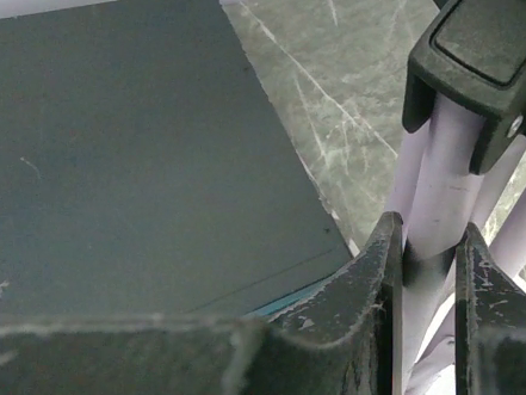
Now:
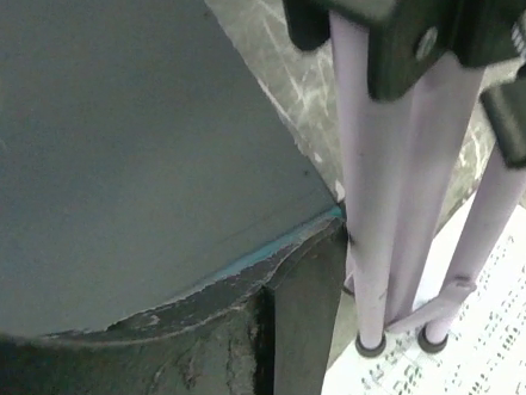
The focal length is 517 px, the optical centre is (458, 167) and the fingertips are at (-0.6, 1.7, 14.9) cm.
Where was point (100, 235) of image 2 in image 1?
[122, 273]
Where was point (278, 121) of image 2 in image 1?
[305, 176]
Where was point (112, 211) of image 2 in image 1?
[136, 250]
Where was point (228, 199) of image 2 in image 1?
[250, 249]
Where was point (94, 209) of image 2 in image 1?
[119, 246]
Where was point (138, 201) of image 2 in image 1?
[163, 241]
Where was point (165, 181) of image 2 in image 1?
[190, 225]
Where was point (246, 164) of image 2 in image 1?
[271, 215]
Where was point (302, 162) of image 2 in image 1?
[324, 219]
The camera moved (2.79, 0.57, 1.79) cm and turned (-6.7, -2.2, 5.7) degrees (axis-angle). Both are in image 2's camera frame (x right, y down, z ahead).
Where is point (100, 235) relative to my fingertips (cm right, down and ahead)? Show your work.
Same point in image 1: (122, 273)
Lens distortion: small
With the camera's turn undone = (122, 273) rotated by (6.7, 2.2, -5.7) degrees = (164, 240)
Disparity in x = 164 - 100 = 64 px
Pixels from centre = 164 - 458 = -294 px
Depth = (focal length · move right - pixels from centre · move ahead) / disparity = (517 · 2.79 - (-294) · 1.79) / 64 = (1442.43 - (-526.26)) / 64 = 1968.69 / 64 = 30.8 cm
Right of the camera ≈ -21.6 cm
Down from the camera ≈ 4.1 cm
From the fingertips = (right, down, depth) - fingertips = (-21.6, 4.1, 30.8) - (-0.6, 1.7, 14.9) = (-21.0, 2.4, 15.9) cm
Between the fingers? no
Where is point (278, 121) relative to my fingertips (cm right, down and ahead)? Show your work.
Same point in image 1: (305, 176)
Lens distortion: small
With the camera's turn undone = (305, 176) rotated by (6.7, 2.2, -5.7) degrees = (325, 130)
Disparity in x = 325 - 278 = 47 px
Pixels from centre = 325 - 458 = -133 px
Depth = (focal length · move right - pixels from centre · move ahead) / disparity = (517 · 2.79 - (-133) · 1.79) / 47 = (1442.43 - (-238.07)) / 47 = 1680.5 / 47 = 35.8 cm
Right of the camera = (x - centre x) · depth / focal length = (278 - 458) · 35.8 / 517 = -12.5 cm
Down from the camera = (y - centre y) · depth / focal length = (121 - 167) · 35.8 / 517 = -3.2 cm
From the fingertips = (right, down, depth) - fingertips = (-12.5, -3.2, 35.8) - (-0.6, 1.7, 14.9) = (-11.9, -4.9, 20.9) cm
Between the fingers? no
